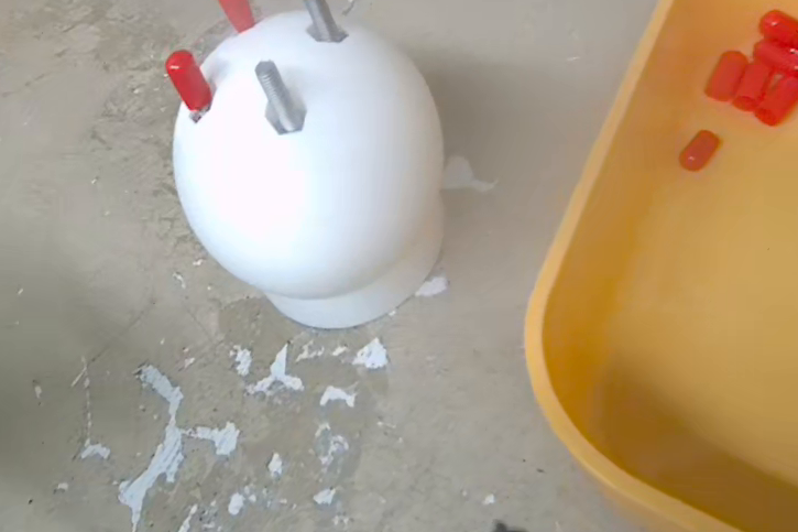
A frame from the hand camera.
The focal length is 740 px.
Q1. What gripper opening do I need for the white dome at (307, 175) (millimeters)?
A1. about 108 millimeters

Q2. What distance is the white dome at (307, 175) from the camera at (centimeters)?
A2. about 27.3 centimeters

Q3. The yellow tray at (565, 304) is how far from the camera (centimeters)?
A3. about 25.7 centimeters

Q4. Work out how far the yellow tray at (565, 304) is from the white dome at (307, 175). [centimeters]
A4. about 9.9 centimeters

